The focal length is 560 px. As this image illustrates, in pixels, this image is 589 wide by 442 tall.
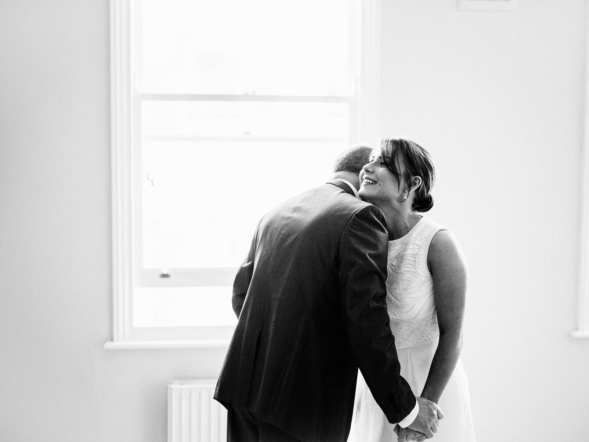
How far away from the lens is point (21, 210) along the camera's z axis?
270 centimetres

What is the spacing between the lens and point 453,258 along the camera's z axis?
5.63 feet

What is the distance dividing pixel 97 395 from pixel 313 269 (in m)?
1.61

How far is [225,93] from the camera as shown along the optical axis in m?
2.82

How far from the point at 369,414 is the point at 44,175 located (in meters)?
1.89

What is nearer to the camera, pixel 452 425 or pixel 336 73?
pixel 452 425

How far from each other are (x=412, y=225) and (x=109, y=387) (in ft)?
5.82

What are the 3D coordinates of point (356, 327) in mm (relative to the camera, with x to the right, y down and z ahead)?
(180, 308, 1620)

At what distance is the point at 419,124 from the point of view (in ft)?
9.30

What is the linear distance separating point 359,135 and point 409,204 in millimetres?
1053

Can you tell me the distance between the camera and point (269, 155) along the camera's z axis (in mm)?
2870

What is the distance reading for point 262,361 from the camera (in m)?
1.79

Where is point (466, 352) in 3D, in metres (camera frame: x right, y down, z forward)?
(0.89, 0.68, 2.89)

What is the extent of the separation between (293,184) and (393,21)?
96 centimetres

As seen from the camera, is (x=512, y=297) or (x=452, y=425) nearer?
(x=452, y=425)

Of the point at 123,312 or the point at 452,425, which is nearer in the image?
the point at 452,425

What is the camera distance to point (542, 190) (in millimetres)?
2917

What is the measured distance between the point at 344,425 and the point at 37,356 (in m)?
1.69

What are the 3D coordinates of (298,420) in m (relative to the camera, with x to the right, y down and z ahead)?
(0.01, 0.62, 1.74)

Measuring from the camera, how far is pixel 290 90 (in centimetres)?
287

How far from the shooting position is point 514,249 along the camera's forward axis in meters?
2.91
